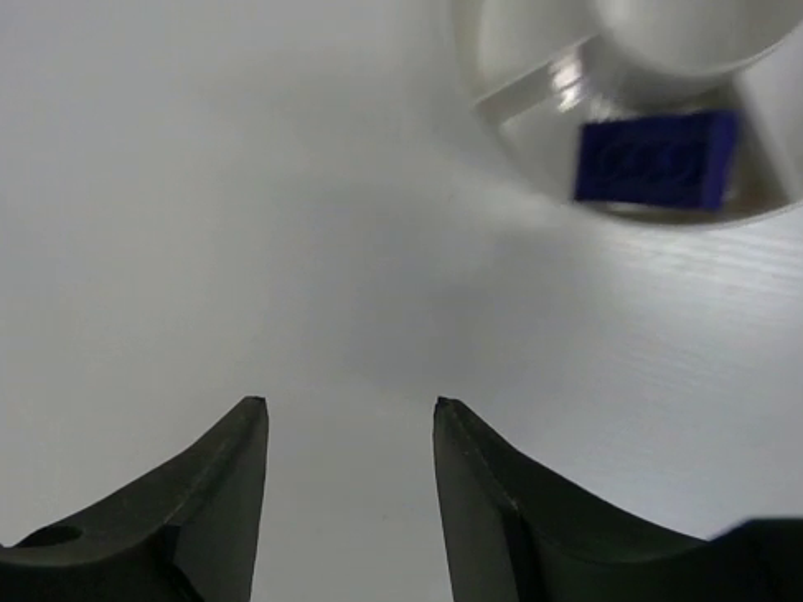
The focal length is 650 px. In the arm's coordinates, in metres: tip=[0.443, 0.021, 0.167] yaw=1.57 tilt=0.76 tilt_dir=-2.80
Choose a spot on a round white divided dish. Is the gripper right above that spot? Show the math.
Round white divided dish: at (721, 12)
Where the gripper would land: (463, 311)
Error right in the image: about 0.101 m
Error up in the image: about 0.123 m
Image right, in the arm's axes = (cos(yaw), sin(yaw)) = (cos(1.57), sin(1.57)) = (0.001, 1.000)
Image up, in the arm's axes = (-sin(yaw), cos(yaw)) = (-1.000, 0.001)
Move = error right * image right + error up * image up = 0.101 * (0.001, 1.000) + 0.123 * (-1.000, 0.001) = (-0.123, 0.101) m
Goal = tip + move = (0.443, 0.021) + (-0.123, 0.101) = (0.320, 0.122) m
Distance to move = sqrt((-0.123)^2 + 0.101^2) = 0.159 m
Lined up (within 0.02 m)? 0.159 >= 0.02, so no
